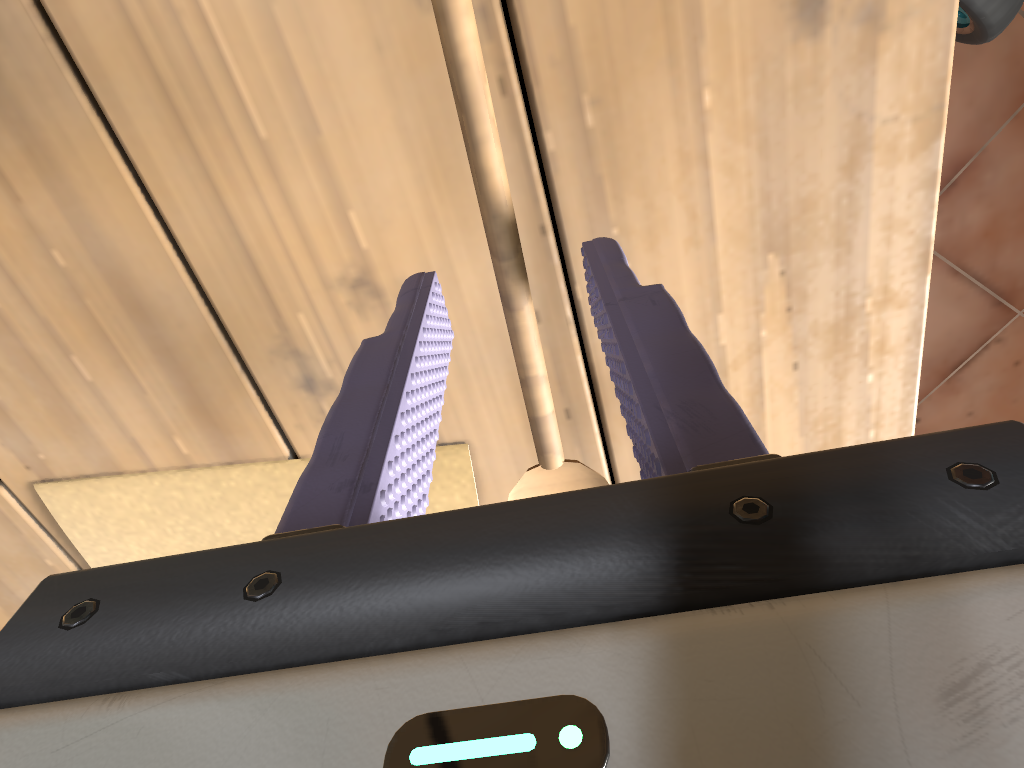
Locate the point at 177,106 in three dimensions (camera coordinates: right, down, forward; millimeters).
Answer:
(-120, -99, 225)

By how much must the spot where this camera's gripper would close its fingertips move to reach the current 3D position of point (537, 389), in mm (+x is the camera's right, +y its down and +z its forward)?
(8, 33, 11)

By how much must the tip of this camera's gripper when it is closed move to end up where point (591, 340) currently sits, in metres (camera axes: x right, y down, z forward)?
(0.034, 0.012, 0.071)

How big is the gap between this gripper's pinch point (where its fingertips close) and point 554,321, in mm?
68

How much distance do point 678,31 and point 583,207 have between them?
0.219ft

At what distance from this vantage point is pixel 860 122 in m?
0.230

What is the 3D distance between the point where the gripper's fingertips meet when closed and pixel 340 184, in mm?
87

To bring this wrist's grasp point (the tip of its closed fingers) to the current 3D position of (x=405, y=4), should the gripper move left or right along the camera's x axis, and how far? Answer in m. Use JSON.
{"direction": "left", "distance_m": 0.036}

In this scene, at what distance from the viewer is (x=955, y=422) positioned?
54.94 inches

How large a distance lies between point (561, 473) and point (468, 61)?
0.147 metres

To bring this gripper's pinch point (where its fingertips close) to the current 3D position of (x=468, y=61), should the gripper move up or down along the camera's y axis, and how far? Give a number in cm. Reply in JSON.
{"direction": "up", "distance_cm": 5.3}

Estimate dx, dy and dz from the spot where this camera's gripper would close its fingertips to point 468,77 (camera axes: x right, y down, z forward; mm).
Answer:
(-12, -50, -41)

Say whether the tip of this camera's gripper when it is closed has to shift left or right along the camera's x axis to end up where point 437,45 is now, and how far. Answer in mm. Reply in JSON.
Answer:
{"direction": "left", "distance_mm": 27}

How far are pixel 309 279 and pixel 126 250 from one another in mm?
72

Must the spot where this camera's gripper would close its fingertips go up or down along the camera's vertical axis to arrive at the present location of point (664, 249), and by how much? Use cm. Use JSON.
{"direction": "up", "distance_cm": 2.4}

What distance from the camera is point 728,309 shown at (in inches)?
10.63

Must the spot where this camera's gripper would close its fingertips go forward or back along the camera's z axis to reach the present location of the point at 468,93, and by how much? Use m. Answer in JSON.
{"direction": "back", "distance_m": 0.039}

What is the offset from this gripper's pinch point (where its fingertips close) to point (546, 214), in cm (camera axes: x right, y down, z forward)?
(1.3, -3.6, 4.2)

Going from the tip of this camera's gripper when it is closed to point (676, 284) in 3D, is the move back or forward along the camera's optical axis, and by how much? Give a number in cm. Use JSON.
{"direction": "forward", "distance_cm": 5.8}

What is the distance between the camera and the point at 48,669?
0.234 ft
